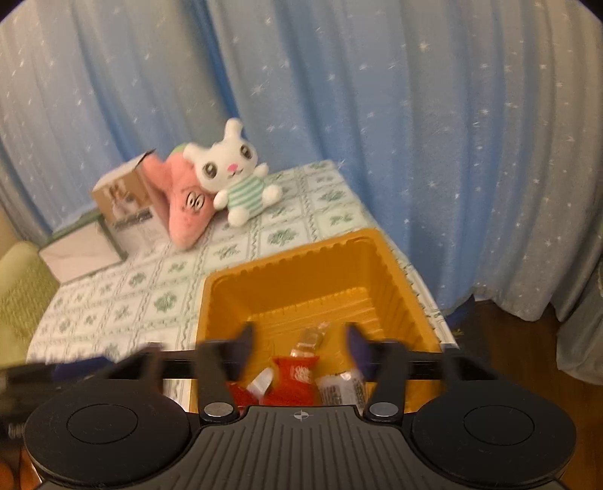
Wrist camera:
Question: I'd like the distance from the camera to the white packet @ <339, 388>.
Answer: The camera is separated from the white packet @ <339, 388> by 23.2 cm.

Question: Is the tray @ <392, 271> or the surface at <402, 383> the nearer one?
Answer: Of the surface at <402, 383> and the tray @ <392, 271>, the one nearer the lens is the surface at <402, 383>.

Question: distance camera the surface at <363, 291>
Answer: Seen from the camera, the surface at <363, 291> lies at a depth of 33.6 cm.

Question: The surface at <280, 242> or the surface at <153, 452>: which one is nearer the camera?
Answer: In this photo, of the surface at <280, 242> and the surface at <153, 452>, the one closer to the camera is the surface at <153, 452>.

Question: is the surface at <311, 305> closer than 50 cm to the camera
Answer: Yes.

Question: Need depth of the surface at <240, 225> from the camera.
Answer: From where the picture was taken, the surface at <240, 225> is about 52.4 cm away.

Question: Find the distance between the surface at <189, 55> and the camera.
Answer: The estimated depth of the surface at <189, 55> from the camera is 47.7 cm.

